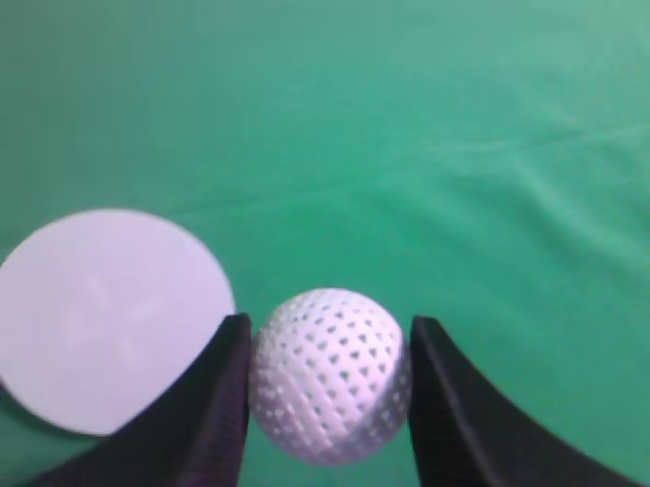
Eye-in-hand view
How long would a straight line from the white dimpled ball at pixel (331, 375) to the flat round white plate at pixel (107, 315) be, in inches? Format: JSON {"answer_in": 7.4}
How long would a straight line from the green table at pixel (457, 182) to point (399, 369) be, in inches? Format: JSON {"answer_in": 6.9}
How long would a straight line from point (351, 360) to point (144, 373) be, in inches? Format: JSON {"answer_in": 7.4}
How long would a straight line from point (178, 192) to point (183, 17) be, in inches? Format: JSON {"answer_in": 3.5}
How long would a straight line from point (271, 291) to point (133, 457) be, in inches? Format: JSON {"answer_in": 7.8}
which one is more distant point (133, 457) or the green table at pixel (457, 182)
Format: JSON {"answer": "green table at pixel (457, 182)"}
